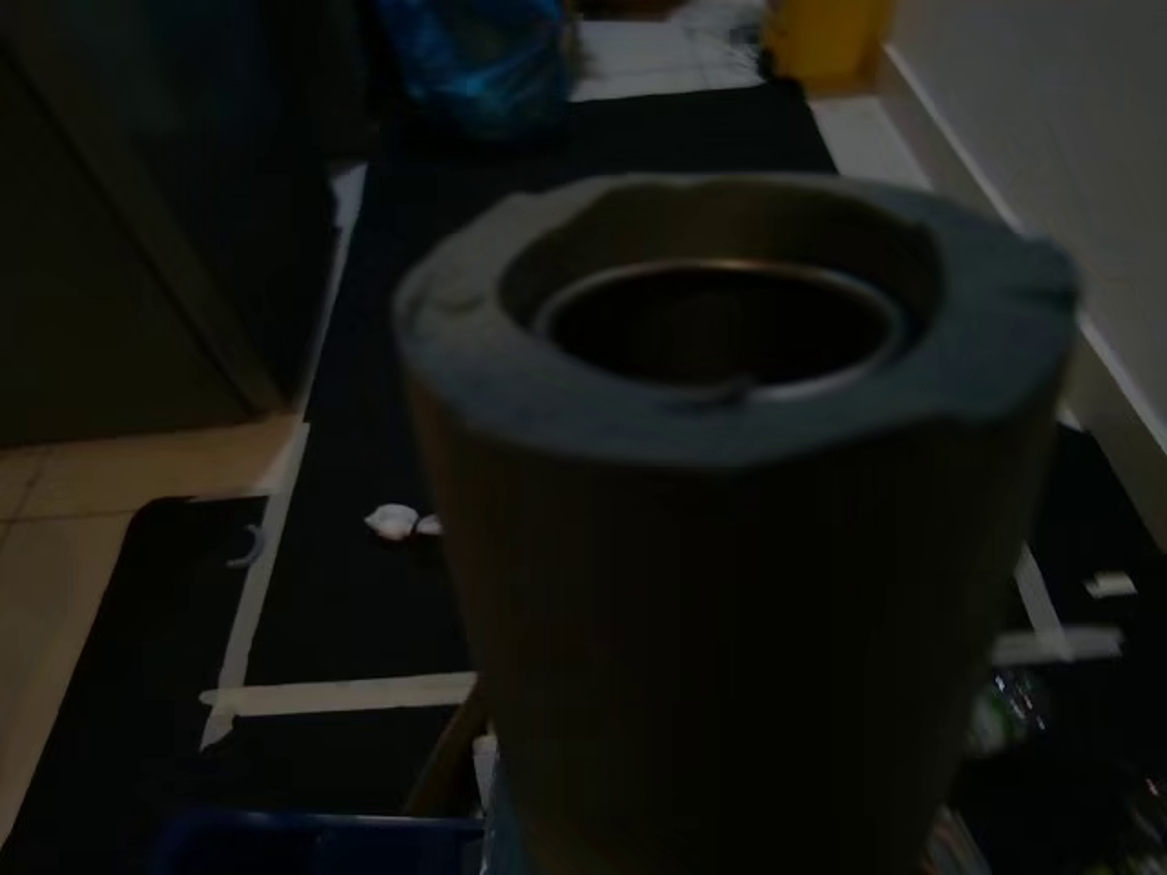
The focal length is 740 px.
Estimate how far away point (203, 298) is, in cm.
89.9
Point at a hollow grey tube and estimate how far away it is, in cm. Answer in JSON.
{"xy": [735, 500], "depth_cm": 6.0}
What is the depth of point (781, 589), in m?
0.064
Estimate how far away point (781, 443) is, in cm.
5.9
